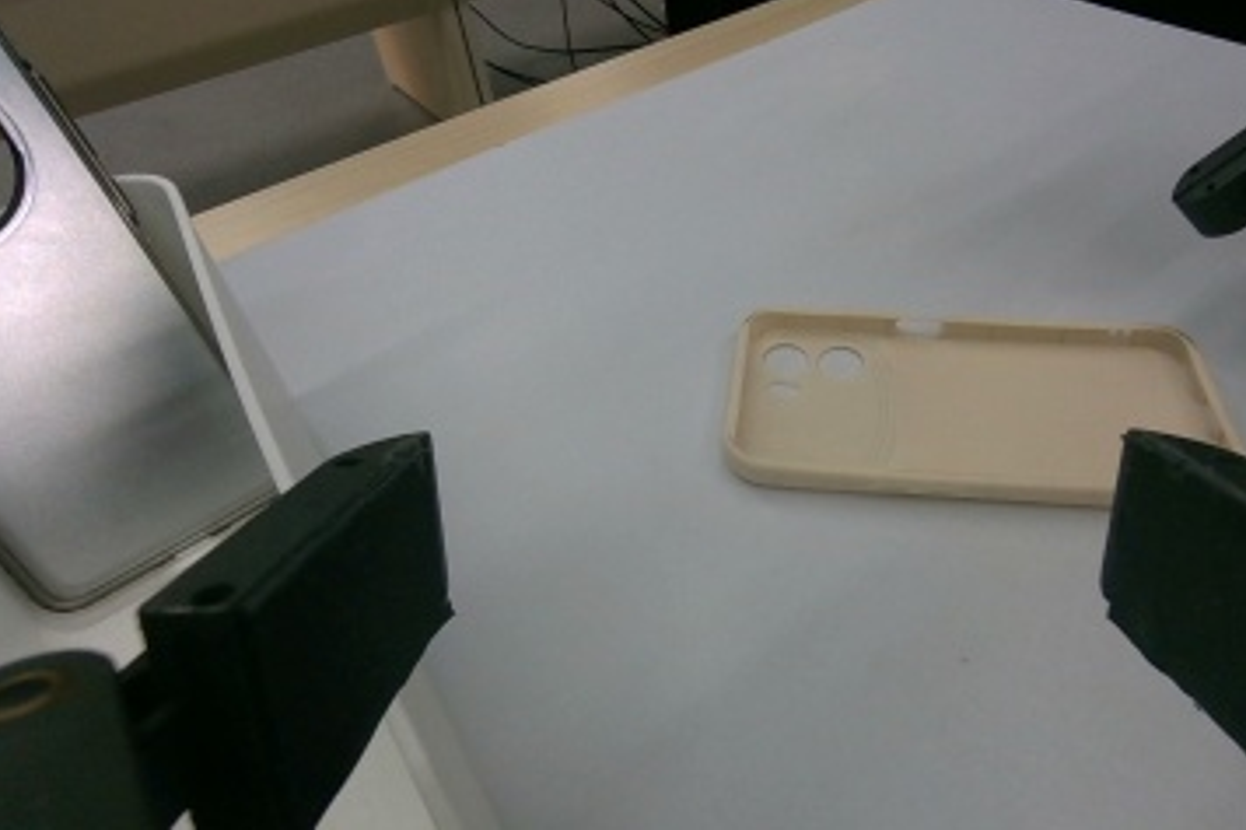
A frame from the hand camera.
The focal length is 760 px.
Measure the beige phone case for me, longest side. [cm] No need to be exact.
17
